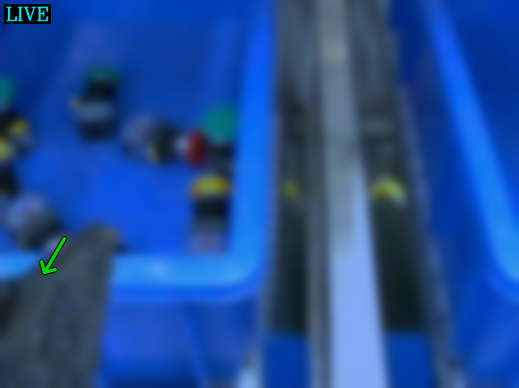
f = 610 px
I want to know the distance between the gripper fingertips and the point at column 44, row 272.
0.048 meters
